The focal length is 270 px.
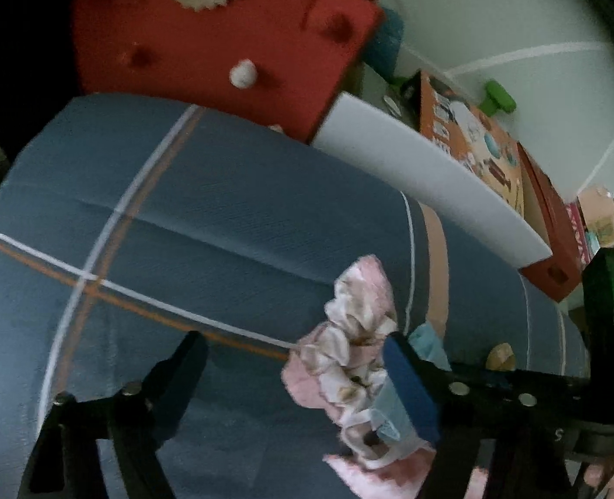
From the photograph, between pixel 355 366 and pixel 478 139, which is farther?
pixel 478 139

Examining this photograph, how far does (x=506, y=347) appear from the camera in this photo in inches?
7.49

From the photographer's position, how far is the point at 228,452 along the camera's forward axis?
0.101m

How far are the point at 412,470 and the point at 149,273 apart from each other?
17.1 centimetres

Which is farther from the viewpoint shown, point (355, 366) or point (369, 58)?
point (369, 58)

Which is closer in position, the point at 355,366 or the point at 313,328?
the point at 355,366

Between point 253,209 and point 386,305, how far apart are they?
0.096 metres

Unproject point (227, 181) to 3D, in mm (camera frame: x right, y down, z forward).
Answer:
(-50, -44, 161)

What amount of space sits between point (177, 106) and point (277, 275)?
0.524ft

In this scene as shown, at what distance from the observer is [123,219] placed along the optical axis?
0.124m

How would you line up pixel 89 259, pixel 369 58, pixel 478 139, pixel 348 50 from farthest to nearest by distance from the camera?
1. pixel 369 58
2. pixel 478 139
3. pixel 348 50
4. pixel 89 259

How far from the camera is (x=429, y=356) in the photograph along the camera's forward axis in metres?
0.141

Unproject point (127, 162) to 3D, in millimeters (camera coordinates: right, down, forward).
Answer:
(-114, -58, 138)

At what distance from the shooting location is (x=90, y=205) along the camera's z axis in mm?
118

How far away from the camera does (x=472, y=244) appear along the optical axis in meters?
0.248

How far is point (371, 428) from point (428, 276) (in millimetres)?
130

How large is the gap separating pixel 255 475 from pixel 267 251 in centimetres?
12.8

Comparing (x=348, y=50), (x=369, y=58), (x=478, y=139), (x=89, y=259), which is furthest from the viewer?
(x=369, y=58)

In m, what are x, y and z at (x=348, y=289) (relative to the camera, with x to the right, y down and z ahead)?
(0.021, 0.020, 0.132)

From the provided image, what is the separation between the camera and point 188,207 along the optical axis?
14.3 centimetres

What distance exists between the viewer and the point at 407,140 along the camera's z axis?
0.710ft

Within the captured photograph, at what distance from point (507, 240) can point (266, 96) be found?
0.338m

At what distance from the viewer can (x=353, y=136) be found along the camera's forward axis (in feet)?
0.746
